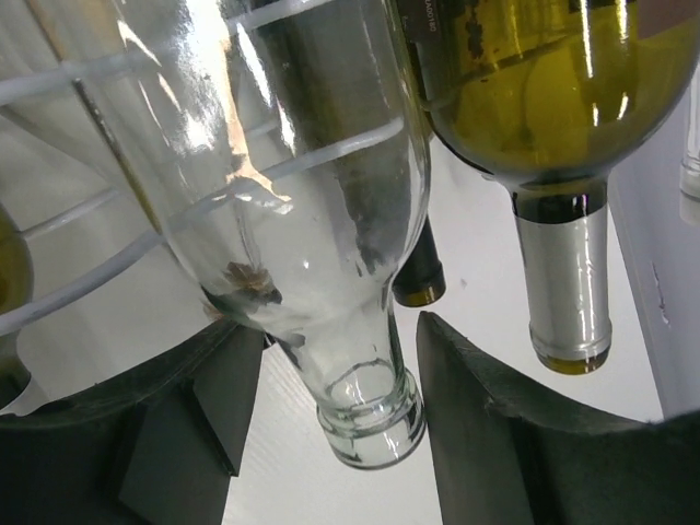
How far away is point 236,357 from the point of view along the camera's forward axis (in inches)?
4.74

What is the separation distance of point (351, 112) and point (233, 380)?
0.069 meters

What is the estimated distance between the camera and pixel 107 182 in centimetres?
20.4

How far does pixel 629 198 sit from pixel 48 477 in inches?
19.70

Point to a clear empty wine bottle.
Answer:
(287, 186)

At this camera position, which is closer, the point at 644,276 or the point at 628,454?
the point at 628,454

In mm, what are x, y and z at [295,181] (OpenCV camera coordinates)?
(-11, -17, 98)

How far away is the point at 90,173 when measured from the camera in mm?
200

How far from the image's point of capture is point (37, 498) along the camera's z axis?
51mm

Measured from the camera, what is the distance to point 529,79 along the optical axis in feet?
0.379

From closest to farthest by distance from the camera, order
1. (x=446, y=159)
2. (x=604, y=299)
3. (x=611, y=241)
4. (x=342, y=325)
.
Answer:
(x=342, y=325) < (x=604, y=299) < (x=446, y=159) < (x=611, y=241)

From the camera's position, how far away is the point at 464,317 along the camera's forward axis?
35.2 centimetres

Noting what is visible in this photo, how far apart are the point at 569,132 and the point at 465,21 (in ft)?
0.126

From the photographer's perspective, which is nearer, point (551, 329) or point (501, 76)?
point (501, 76)

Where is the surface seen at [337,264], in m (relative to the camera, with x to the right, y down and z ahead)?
(-0.003, 0.000, 0.109)

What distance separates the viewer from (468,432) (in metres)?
0.081

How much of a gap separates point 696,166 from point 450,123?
12.4cm

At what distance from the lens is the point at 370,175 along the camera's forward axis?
0.105 meters
